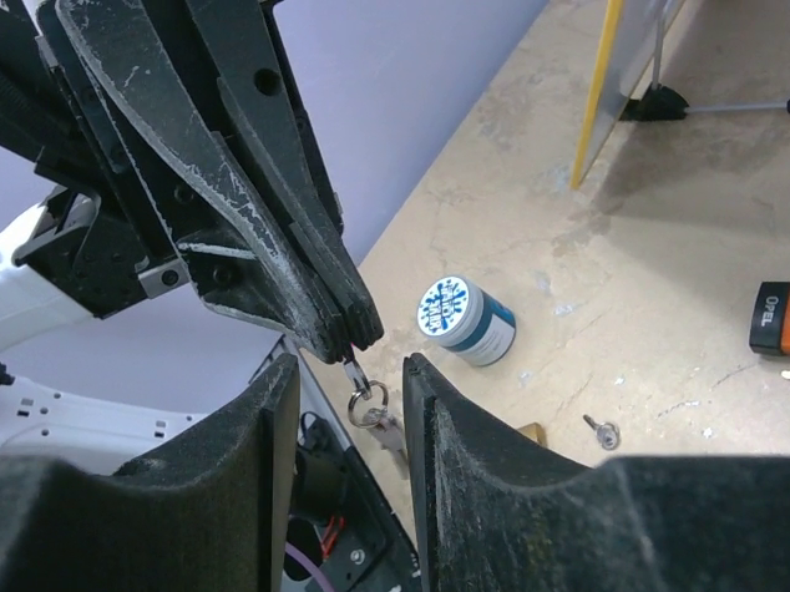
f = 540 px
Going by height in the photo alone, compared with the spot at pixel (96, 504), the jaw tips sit higher.
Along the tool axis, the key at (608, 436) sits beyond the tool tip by 9.2 centimetres.
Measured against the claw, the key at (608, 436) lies right.
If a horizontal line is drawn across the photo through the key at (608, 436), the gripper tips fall above it.
